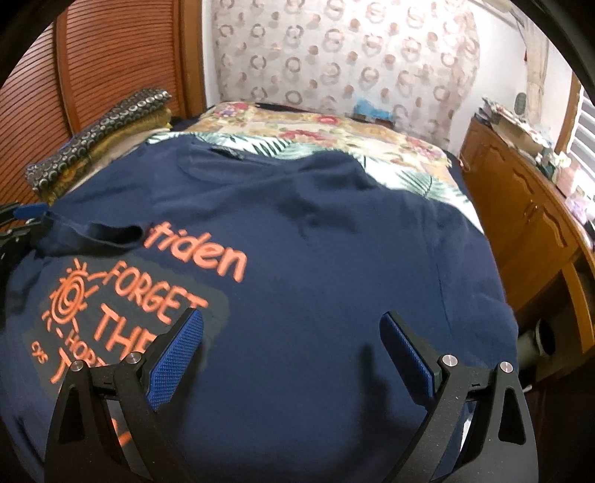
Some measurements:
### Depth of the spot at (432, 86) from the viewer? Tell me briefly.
122.8 cm.

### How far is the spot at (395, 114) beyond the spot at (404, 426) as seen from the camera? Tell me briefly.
About 144.8 cm.

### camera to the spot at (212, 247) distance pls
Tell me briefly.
It's about 17.0 cm away.

